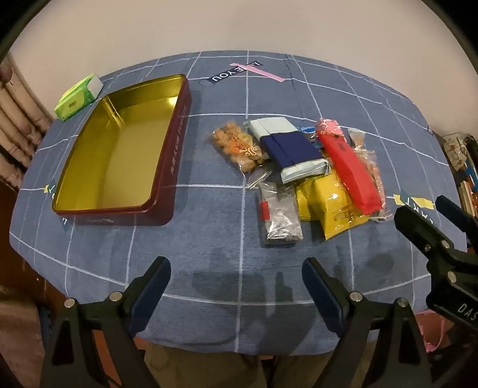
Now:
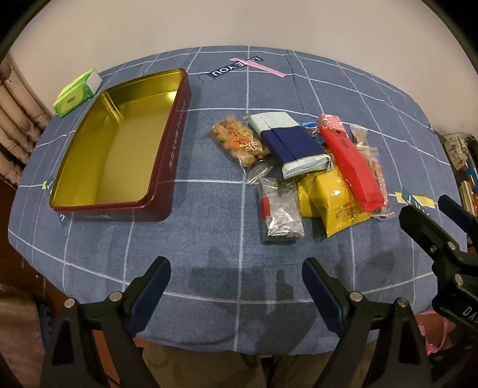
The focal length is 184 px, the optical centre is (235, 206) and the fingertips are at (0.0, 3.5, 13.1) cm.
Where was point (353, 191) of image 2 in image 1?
[351, 194]
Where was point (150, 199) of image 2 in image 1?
[152, 204]
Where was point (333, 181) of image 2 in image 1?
[331, 184]
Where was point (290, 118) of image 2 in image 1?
[289, 123]
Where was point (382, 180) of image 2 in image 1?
[380, 182]
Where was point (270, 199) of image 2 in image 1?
[269, 204]
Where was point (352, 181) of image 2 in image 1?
[350, 185]
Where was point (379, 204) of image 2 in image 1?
[377, 207]
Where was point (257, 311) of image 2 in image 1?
[258, 312]
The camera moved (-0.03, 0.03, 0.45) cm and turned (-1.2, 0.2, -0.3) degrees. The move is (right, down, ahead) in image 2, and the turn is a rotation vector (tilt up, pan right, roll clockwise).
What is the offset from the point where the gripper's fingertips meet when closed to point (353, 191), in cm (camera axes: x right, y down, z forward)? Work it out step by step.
Match in image 1: (351, 194)
Lens distortion: too large to triangulate
Estimated depth ≈ 15.4 cm
Right of the camera ≈ 11.7 cm
Down from the camera ≈ -1.5 cm
From the fingertips = (right, down, depth) - fingertips = (11.7, -1.5, 15.4) - (0.0, 3.5, 13.1) = (11.7, -5.0, 2.3) cm
Between the fingers? no
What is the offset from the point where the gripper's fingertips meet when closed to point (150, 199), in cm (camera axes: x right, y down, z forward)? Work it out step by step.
Match in image 1: (152, 204)
Lens distortion: small
Corrected for the turn = (152, 204) rotated by (1.2, -0.2, 0.3) degrees = (151, 200)
Shift in x = 151 - 150 = 1 px, too small to triangulate
Estimated depth ≈ 15.1 cm
Right of the camera ≈ -7.6 cm
Down from the camera ≈ -0.6 cm
From the fingertips = (right, down, depth) - fingertips = (-7.6, -0.6, 15.1) - (0.0, 3.5, 13.1) = (-7.6, -4.1, 2.0) cm
Between the fingers? no
